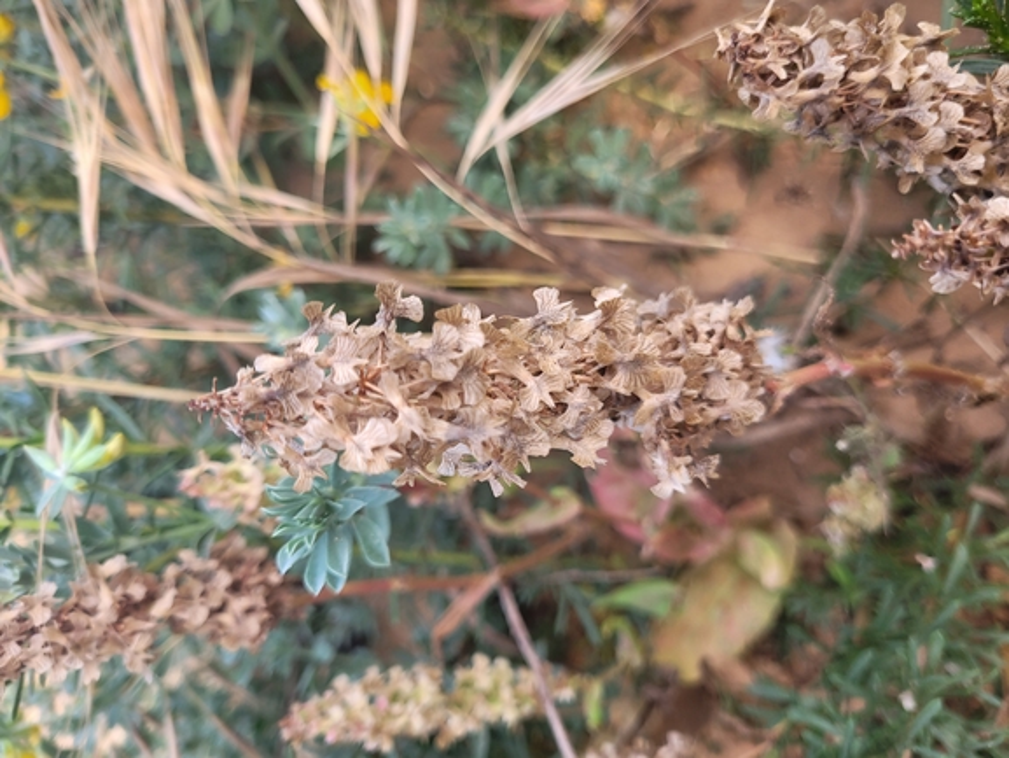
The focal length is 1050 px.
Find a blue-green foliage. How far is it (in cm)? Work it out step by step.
Location: (333, 526)
Endpoints: (277, 557), (396, 491)
Size in the image = √((396 - 277)² + (557 - 491)²) = 136 px
True size ≈ 2.1 cm
Distance = focal length × true size / size in the image = 1050 × 2.1 / 136 = 16.2 cm
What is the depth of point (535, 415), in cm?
13.6
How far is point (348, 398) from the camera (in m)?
0.132
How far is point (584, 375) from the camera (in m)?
0.140
